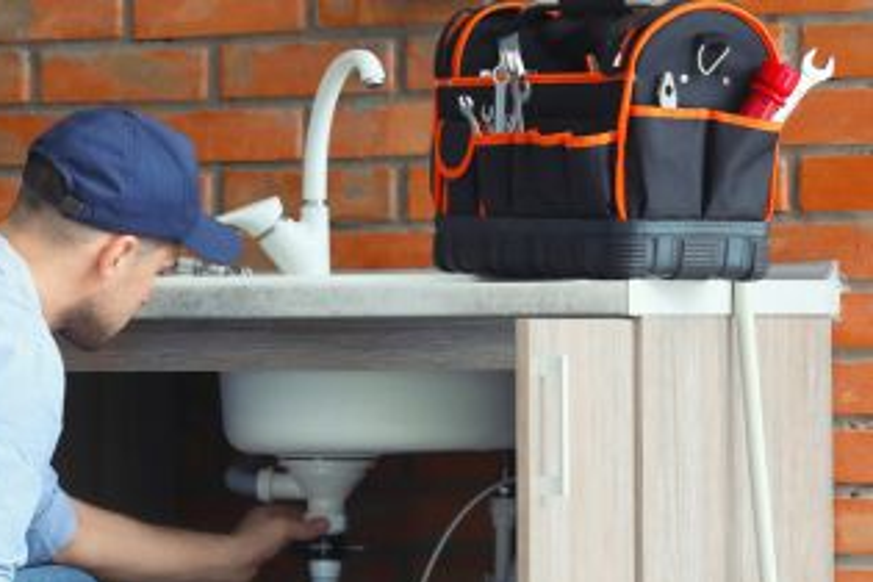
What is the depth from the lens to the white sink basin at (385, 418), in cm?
441.8
